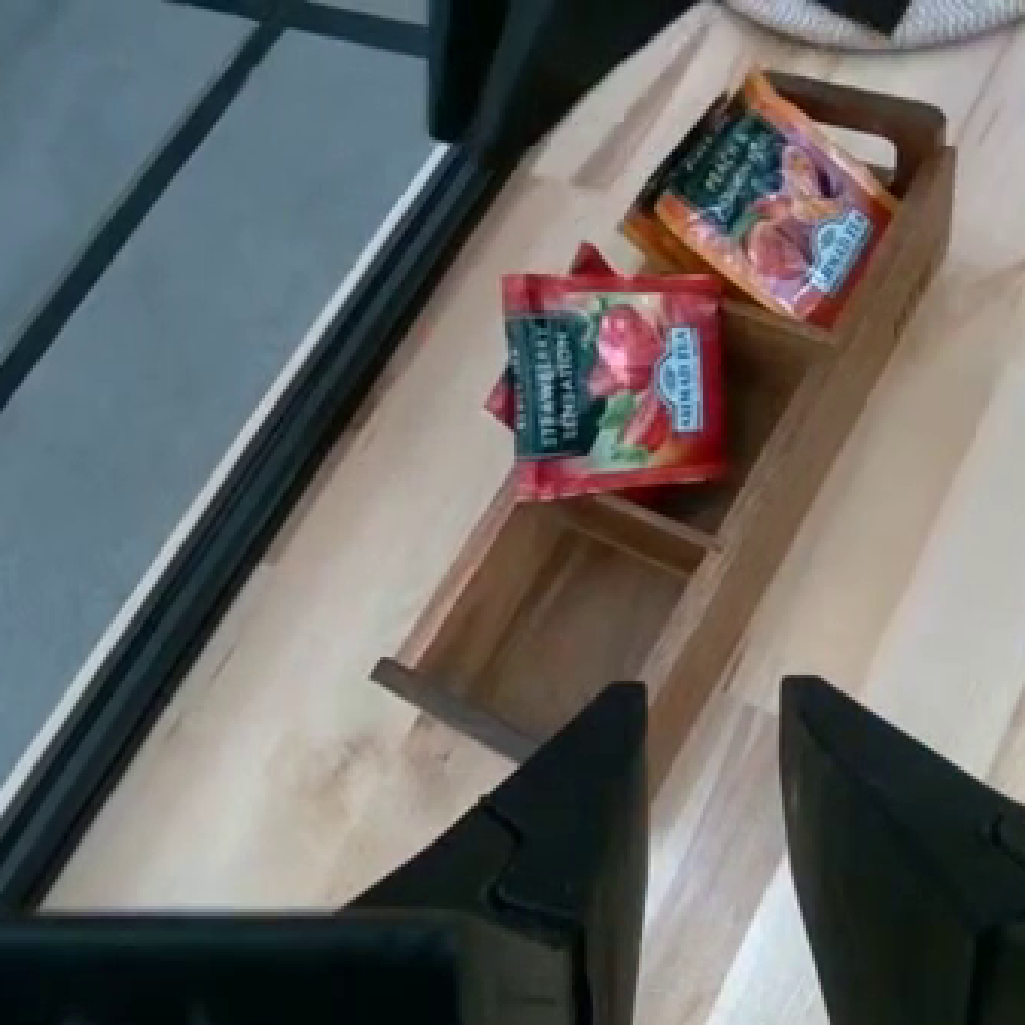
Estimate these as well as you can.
Sweeping a sheet leftward across the whole view, which ends up covered first: the red sachet @ (615, 384) or the orange sachet @ (771, 208)?
Options: the orange sachet | the red sachet
the orange sachet
If the robot grabbed the red sachet @ (615, 384) when it meant to grab the orange sachet @ (771, 208), did it err to the left or right?
Options: left | right
left
